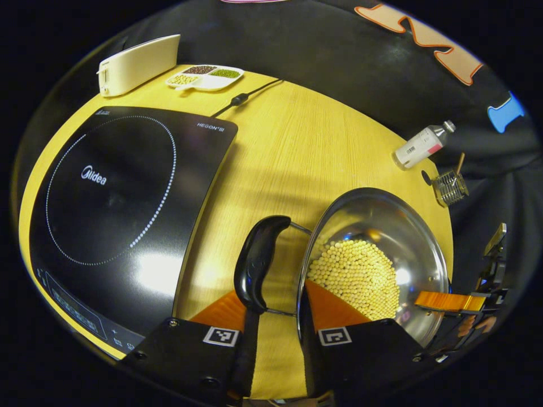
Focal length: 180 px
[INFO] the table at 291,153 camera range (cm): 26.8
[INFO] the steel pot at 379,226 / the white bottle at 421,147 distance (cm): 25.9
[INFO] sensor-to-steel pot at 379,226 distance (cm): 21.4
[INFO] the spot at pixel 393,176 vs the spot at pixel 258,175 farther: spot at pixel 393,176
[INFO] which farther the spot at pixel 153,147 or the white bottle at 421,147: white bottle at 421,147
